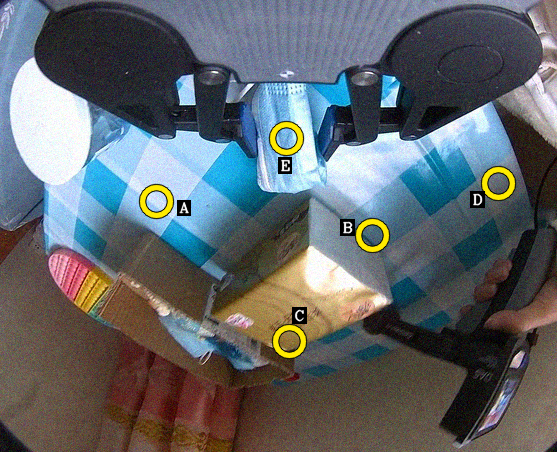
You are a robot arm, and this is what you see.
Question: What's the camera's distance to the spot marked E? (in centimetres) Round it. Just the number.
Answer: 12

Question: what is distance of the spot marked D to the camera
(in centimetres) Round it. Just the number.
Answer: 18

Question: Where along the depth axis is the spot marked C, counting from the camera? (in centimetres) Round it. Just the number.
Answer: 23

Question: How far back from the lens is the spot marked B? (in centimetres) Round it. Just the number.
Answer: 23

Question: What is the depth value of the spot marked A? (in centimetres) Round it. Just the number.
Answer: 22

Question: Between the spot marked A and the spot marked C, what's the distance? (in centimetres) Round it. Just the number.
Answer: 19

